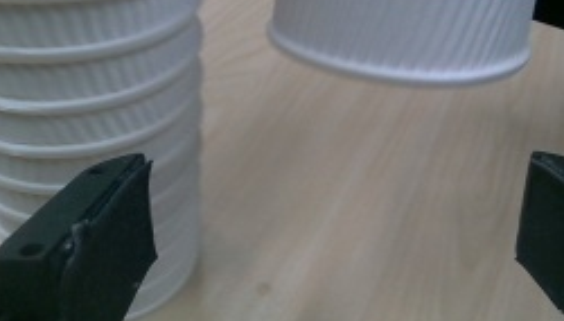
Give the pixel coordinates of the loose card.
I'd need a view that shows the loose card, and this one doesn't.
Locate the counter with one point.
353,252
